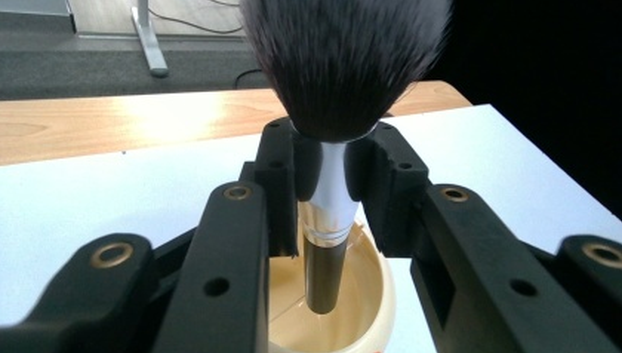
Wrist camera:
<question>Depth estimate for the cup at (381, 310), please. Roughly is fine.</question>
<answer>15 centimetres.</answer>
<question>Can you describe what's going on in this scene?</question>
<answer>A black gripper is holding a brush with dark, fluffy bristles upright over a cream-coloured container. The container sits on a white surface, with a strip of light wood and a grey floor behind it.</answer>
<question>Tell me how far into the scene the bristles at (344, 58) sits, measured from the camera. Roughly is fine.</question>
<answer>7 centimetres.</answer>
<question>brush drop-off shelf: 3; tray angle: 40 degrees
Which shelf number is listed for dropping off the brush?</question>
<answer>The brush drop-off shelf is listed as 3.</answer>
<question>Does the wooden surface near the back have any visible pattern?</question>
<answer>Yes, it has a light wood grain running along it.</answer>
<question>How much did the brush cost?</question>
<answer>I can't tell the brush's price from the photo.</answer>
